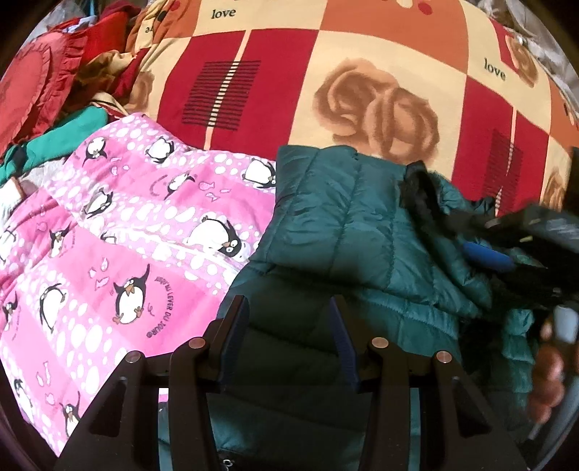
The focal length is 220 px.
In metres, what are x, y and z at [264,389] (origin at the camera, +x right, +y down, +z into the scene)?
(-0.015, 0.086, 0.110)

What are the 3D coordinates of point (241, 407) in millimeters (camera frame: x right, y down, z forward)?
(-28, 94, 100)

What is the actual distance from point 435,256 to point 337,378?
0.135 metres

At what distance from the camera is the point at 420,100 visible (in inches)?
9.62

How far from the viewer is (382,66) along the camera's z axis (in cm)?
23.7

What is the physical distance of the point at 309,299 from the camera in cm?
15.3

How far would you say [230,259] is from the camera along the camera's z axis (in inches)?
7.37

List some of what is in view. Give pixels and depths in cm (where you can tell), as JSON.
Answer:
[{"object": "pink penguin-print quilt", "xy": [127, 236], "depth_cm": 18.7}, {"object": "teal quilted puffer jacket", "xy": [347, 225], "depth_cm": 18.6}, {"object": "green garment", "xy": [62, 138]}]

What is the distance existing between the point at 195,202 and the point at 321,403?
0.717 feet

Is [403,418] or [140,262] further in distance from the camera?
[140,262]

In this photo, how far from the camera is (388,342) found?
0.074 metres

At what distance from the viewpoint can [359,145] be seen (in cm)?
28.9

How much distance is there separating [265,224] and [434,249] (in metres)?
0.166

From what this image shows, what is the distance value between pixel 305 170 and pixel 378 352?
188 mm

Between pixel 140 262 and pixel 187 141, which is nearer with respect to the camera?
pixel 140 262

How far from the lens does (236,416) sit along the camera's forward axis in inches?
3.79

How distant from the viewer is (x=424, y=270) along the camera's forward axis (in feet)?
0.537

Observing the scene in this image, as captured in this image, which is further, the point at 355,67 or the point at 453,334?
the point at 355,67
